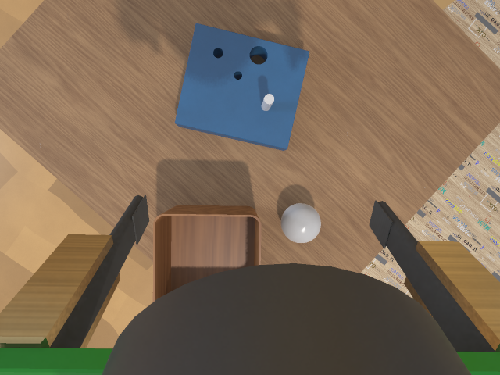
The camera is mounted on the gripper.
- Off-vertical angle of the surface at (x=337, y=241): 90°
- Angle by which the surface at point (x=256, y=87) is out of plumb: 90°
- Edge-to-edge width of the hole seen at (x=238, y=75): 0.008m
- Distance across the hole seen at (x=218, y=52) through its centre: 0.010m
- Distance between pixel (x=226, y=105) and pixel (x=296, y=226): 0.133m
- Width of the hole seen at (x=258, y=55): 0.017m
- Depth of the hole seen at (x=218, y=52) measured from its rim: 0.018m
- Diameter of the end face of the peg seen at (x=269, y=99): 0.009m
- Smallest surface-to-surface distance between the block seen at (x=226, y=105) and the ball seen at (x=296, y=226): 0.055m
